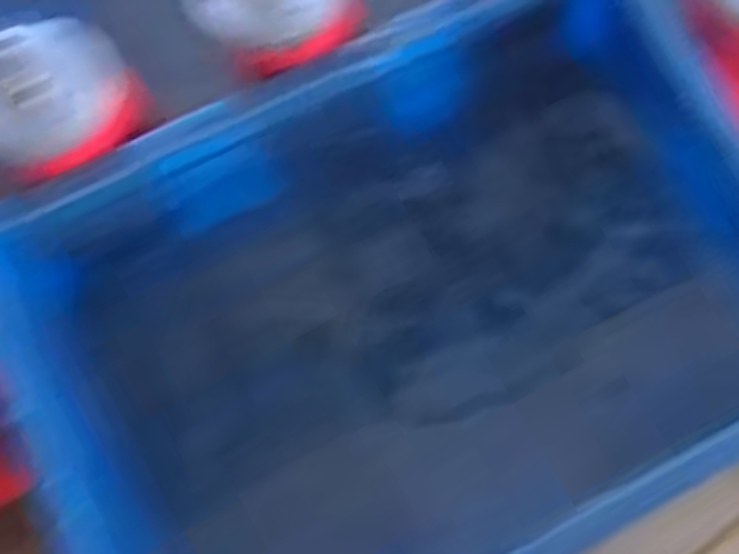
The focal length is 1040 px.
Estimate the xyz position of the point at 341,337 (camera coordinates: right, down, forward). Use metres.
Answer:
(-0.015, 0.036, 0.625)

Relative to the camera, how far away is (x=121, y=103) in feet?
1.945

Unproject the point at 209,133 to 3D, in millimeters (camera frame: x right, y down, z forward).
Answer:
(-88, -81, 602)

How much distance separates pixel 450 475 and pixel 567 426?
0.247ft

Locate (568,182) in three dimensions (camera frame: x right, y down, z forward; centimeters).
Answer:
(11.7, -5.5, 59.6)

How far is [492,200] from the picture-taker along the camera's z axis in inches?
24.08

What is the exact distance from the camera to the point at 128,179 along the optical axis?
59.4cm

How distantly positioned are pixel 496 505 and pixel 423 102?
24.2 cm

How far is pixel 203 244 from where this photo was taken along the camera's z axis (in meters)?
0.610

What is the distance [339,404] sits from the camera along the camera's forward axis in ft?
2.043

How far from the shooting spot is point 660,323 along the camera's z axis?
587mm

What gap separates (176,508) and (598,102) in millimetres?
323

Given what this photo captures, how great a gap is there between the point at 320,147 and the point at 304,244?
0.188 feet

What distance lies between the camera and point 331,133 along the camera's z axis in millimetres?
613

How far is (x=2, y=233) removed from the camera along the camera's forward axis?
56.6 cm

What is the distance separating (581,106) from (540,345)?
0.144 metres

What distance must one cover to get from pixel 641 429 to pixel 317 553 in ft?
0.654

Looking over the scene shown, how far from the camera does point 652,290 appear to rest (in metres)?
0.587
